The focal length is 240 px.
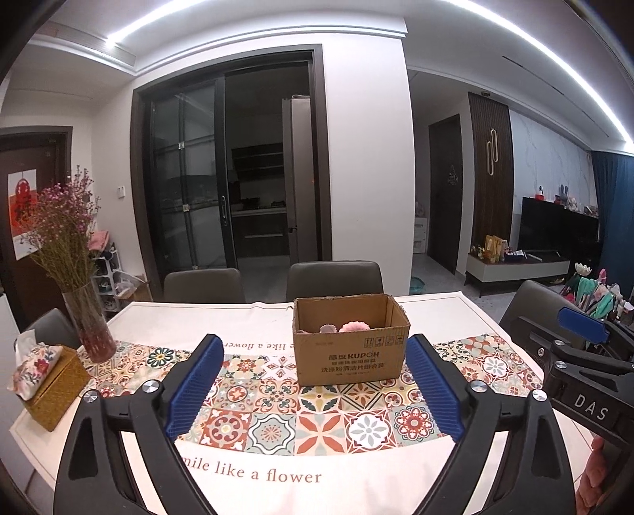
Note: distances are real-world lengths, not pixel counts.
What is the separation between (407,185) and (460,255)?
1.736 m

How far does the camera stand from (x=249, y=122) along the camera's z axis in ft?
10.361

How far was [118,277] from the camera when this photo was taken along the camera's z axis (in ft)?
5.222

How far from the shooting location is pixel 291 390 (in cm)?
48.9

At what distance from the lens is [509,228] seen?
2305 mm

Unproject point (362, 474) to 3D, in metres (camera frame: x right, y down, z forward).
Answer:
(0.079, 0.334, 0.286)

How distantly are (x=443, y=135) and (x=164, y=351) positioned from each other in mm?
3709

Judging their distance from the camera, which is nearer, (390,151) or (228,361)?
(228,361)

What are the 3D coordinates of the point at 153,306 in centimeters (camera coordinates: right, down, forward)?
(-68.4, 15.7, 86.7)

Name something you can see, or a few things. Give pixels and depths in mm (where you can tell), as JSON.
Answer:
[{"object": "table", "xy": [167, 321], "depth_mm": 761}, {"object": "open cardboard box", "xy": [351, 359], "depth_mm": 465}, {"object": "woven tissue box", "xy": [48, 384]}]

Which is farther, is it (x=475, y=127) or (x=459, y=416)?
(x=475, y=127)

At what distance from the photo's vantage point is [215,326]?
739 millimetres

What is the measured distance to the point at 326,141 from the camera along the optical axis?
1418 millimetres

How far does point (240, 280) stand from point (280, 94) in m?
2.879

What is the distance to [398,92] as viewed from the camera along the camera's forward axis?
126.8 cm

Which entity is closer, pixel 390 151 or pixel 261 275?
pixel 390 151

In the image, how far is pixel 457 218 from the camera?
2.697 metres

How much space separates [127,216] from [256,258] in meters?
2.263
